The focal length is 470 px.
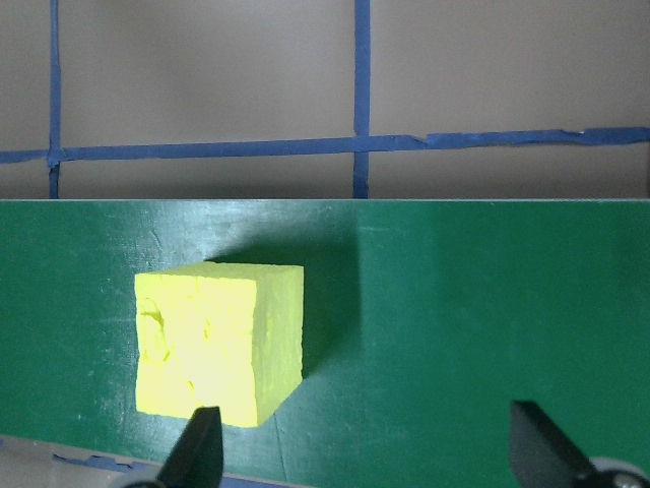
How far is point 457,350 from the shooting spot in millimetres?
232

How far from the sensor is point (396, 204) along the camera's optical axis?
0.235 m

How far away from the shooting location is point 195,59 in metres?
0.333

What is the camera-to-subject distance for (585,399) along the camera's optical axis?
219 mm

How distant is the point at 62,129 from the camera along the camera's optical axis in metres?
0.364

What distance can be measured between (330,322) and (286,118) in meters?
0.148

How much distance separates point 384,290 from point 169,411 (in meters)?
0.117

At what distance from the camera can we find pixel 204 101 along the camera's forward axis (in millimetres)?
332

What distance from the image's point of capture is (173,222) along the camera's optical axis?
0.267 meters

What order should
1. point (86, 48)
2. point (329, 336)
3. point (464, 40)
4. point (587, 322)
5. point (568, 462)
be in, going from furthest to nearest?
point (86, 48) > point (464, 40) > point (329, 336) > point (587, 322) > point (568, 462)

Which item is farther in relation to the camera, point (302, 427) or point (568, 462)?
point (302, 427)

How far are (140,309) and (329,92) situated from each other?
0.182 metres

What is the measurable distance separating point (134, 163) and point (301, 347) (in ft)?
0.651

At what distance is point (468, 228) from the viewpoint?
228 millimetres

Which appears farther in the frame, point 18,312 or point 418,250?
point 18,312

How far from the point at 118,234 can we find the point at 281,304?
0.119 meters

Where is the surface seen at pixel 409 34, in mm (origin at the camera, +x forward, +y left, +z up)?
(295, -51, 132)

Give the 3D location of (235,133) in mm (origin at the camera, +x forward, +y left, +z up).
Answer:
(327, 66, 76)

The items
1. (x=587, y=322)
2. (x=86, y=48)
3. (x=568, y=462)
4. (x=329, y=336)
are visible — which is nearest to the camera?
(x=568, y=462)

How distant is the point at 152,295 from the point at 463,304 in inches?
5.80

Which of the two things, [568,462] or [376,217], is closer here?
[568,462]

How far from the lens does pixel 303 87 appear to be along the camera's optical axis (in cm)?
31.4

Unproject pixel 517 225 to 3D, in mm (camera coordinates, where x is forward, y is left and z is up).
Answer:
(223, -89, 9)
